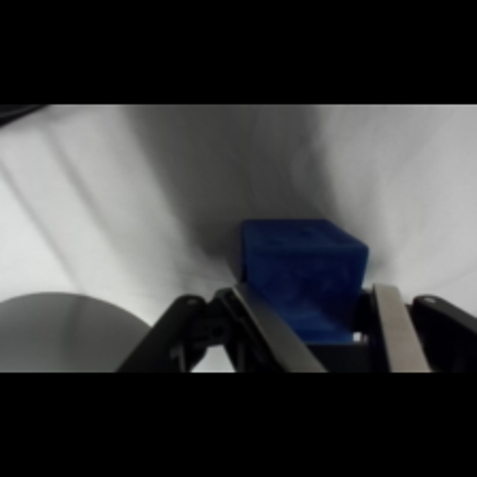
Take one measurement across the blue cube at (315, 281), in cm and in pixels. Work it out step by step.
Actual size: about 5.1 cm
Edges: (248, 281), (360, 281)
Size in pixels = 360 - 248 = 112 px
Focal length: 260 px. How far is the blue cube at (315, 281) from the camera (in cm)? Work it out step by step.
Depth = focal length * actual size / size in pixels = 260 * 5.1 / 112 = 11.8 cm
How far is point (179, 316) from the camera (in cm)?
9.8
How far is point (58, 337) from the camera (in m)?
0.155
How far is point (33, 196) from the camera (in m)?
0.154
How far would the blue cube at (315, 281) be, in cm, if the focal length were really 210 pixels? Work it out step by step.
Depth = focal length * actual size / size in pixels = 210 * 5.1 / 112 = 9.6 cm
